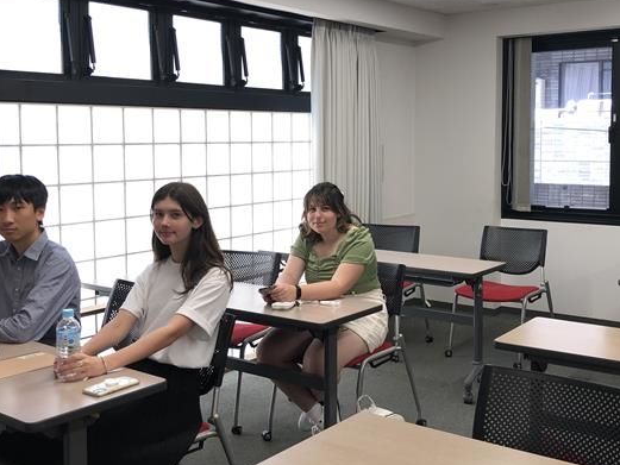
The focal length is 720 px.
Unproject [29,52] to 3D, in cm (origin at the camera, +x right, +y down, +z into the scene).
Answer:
(-149, -96, 389)

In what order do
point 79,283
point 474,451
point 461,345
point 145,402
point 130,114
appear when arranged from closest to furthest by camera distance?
point 474,451
point 145,402
point 79,283
point 130,114
point 461,345

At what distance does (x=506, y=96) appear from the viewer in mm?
6360

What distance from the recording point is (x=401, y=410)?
4.19m

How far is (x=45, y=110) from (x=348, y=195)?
249 centimetres

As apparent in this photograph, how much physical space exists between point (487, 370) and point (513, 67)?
4.82 m

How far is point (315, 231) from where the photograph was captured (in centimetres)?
370

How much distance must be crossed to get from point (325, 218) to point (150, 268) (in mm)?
1039

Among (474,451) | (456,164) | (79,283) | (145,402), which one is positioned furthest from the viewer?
(456,164)

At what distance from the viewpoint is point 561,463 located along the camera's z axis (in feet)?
5.57

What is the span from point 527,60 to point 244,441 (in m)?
4.24

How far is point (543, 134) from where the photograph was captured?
6.24 metres

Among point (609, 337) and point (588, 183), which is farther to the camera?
point (588, 183)

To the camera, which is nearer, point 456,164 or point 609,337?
point 609,337

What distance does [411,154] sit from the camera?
22.2 ft

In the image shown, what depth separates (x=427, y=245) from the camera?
22.3 ft

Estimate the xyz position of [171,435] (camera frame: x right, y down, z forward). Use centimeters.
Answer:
(-47, 69, 256)

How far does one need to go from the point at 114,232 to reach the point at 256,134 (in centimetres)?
136

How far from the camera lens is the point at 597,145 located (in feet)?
19.4

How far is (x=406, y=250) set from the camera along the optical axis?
17.2ft

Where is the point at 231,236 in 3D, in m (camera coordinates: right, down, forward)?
(-0.55, 0.02, 5.17)

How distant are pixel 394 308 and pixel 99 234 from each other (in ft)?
5.97

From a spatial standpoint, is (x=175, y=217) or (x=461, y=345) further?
(x=461, y=345)
